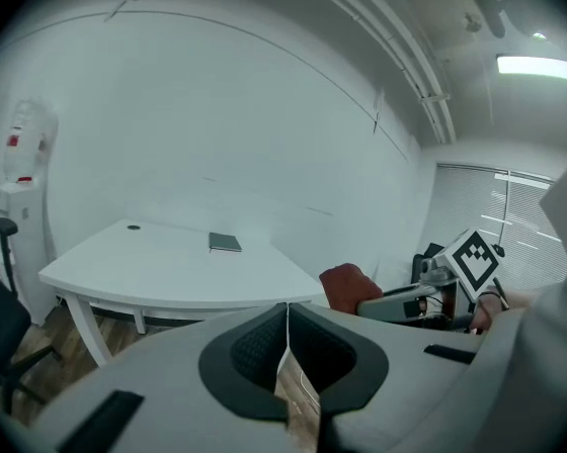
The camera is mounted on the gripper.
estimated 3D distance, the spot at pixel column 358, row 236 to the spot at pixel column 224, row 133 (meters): 1.55
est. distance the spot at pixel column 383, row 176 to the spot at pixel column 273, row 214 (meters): 1.46
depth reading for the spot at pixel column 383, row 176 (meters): 1.60
